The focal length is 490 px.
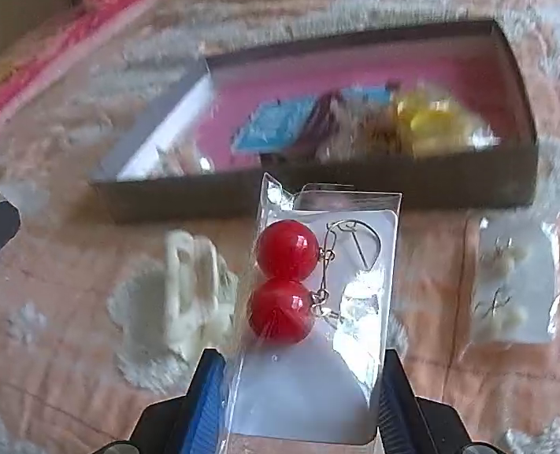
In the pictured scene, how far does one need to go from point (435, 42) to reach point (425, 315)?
296mm

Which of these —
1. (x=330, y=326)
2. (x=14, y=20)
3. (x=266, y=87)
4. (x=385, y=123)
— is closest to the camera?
(x=330, y=326)

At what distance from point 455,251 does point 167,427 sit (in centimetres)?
19.8

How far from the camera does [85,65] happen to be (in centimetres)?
79.7

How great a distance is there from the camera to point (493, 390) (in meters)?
0.18

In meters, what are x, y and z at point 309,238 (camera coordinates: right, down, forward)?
(0.007, 0.003, 0.125)

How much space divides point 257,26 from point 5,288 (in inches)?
18.53

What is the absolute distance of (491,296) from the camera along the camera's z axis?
204 millimetres

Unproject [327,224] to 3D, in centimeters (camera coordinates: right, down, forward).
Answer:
(1.3, -0.1, 13.6)

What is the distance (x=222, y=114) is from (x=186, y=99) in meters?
0.04

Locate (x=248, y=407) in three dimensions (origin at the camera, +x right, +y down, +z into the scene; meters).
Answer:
(-0.008, 0.044, 0.111)

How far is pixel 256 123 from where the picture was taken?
1.332 ft

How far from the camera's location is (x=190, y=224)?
0.33 meters

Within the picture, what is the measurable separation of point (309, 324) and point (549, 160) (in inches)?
9.19

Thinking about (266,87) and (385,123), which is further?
(266,87)

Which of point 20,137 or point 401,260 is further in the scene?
point 20,137

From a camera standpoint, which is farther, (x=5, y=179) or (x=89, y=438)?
(x=5, y=179)

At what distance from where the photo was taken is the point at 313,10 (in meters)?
0.63

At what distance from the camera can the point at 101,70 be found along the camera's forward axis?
0.73m

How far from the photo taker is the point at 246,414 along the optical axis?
0.363ft

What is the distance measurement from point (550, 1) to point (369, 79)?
30.9cm

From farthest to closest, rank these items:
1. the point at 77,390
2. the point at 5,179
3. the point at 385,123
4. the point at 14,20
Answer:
the point at 14,20, the point at 5,179, the point at 385,123, the point at 77,390

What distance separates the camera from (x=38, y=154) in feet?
1.74
